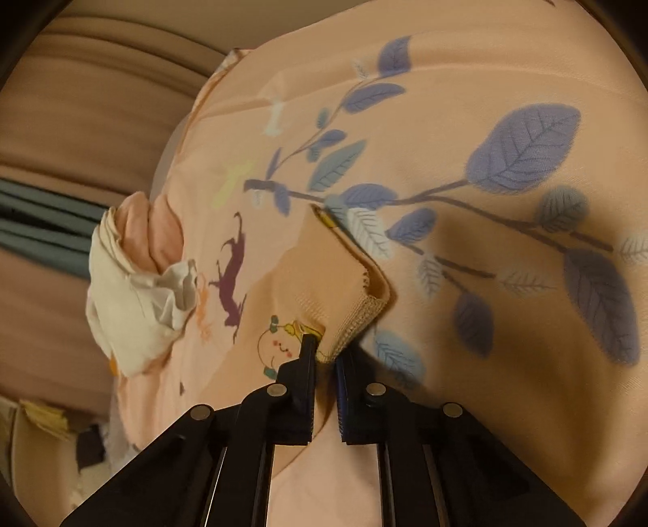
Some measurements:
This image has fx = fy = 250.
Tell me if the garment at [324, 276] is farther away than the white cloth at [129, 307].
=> No
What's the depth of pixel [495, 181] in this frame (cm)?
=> 6.7 cm
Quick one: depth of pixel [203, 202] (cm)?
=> 29.9 cm
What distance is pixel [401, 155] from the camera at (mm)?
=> 99 mm
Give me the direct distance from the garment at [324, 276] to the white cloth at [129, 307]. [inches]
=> 12.8 in
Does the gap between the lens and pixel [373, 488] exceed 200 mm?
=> No
